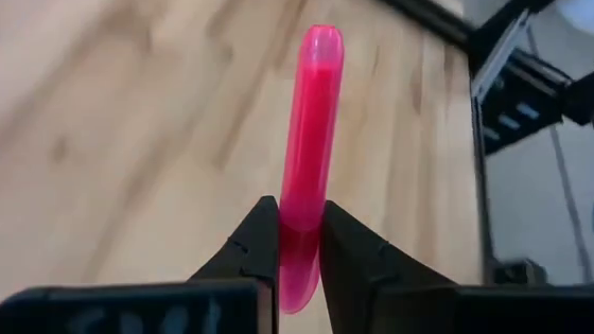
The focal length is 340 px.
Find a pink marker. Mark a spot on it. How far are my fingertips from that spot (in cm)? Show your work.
Where the fingertips would meet: pixel (302, 214), depth: about 11.0 cm
Pink marker: pixel (313, 137), depth: about 8.7 cm
Forward = object depth - fingertip depth = 8.7 - 11.0 = -2.3 cm
Right of the fingertips: about 0.1 cm
Down from the fingertips: about -2.3 cm
Straight-line distance = sqrt(forward^2 + right^2 + down^2) = sqrt((-2.3)^2 + 0.1^2 + (-2.3)^2) = 3.3 cm
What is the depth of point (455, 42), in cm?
60.2
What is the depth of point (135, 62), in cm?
34.1
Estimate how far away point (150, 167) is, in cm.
29.7
